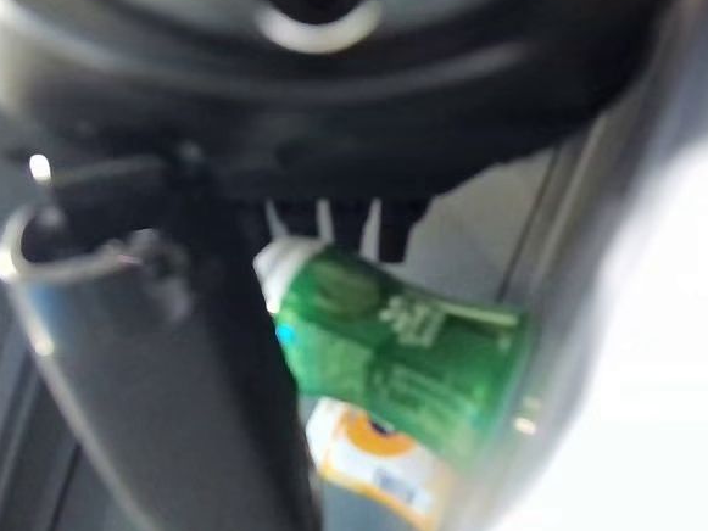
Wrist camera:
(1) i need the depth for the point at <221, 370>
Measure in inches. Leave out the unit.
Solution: 2.7
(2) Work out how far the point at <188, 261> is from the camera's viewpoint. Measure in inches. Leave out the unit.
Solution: 2.4
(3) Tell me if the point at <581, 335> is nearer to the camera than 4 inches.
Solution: Yep.
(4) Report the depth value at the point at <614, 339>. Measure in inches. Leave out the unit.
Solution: 2.6
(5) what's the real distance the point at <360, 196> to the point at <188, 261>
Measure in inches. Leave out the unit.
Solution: 1.2
